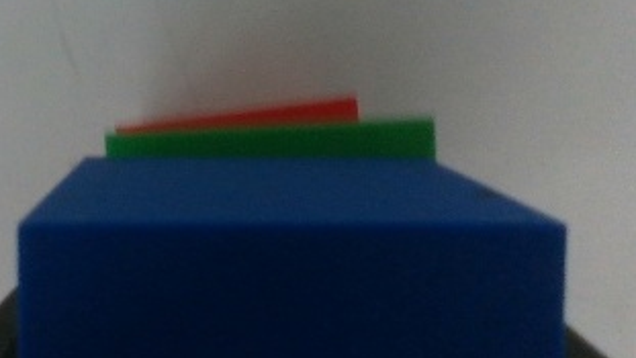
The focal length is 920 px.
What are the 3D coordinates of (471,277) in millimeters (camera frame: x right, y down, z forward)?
(17, 11, 107)

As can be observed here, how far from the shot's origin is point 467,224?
10.8 centimetres

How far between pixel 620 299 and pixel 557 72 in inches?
2.37

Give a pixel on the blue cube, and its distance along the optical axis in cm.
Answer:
(289,322), 10.3 cm

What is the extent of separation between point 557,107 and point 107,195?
0.159 meters

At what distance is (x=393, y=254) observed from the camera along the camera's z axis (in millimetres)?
106

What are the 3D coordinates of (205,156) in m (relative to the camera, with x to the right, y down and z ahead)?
(-0.026, -0.005, 0.216)

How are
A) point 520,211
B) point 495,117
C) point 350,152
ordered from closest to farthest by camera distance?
point 520,211 < point 350,152 < point 495,117

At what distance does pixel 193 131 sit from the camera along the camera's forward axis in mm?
221

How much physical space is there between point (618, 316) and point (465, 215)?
0.153 m

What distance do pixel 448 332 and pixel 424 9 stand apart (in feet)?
0.501

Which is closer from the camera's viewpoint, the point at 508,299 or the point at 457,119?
the point at 508,299

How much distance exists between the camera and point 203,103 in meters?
0.234

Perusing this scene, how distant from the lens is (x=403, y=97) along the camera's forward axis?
243 mm

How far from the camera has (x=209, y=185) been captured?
141 mm

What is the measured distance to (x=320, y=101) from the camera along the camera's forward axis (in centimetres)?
23.9

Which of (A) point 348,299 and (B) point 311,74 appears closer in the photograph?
(A) point 348,299

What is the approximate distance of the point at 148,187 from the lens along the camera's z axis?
0.438 ft
